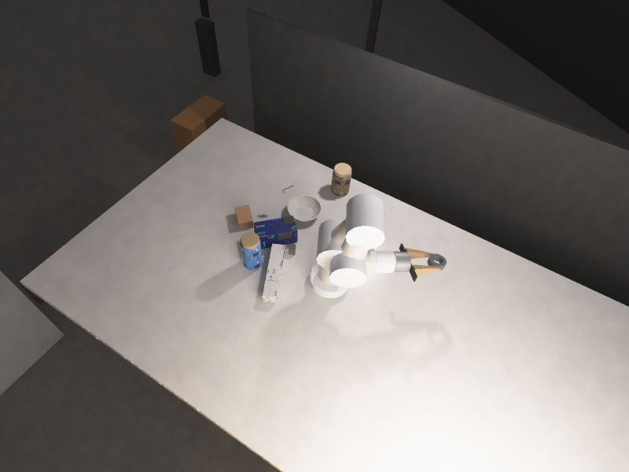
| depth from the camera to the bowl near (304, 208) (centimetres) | 155 |
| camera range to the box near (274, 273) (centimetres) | 134 |
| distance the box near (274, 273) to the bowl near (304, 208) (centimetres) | 32 |
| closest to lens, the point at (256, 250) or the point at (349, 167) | point at (256, 250) |
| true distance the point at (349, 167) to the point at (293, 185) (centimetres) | 23 |
